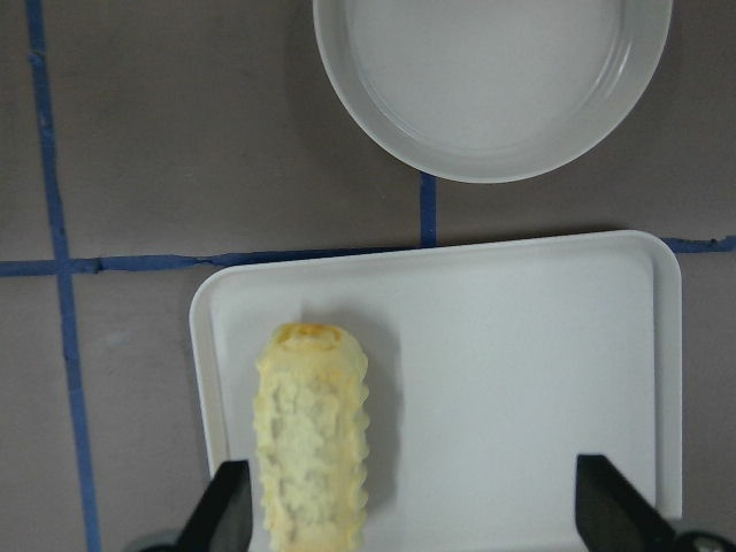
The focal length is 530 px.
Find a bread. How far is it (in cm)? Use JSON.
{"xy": [313, 391], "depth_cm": 26.7}
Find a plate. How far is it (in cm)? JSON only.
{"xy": [478, 91], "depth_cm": 28.4}
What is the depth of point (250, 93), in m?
0.288
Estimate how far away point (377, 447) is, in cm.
30.6
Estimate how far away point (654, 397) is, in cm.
30.4
